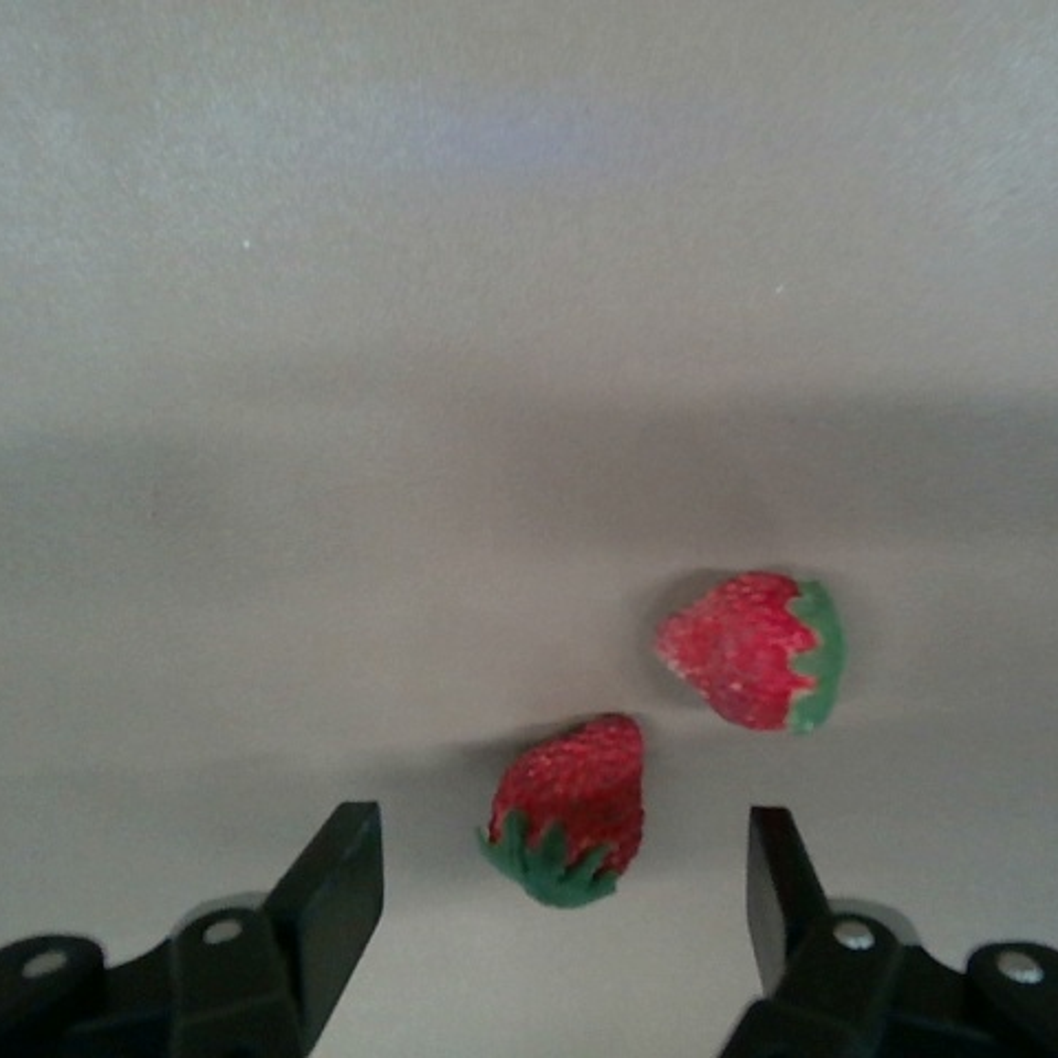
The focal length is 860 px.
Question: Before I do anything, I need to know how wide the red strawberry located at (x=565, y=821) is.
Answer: ~3.0 centimeters

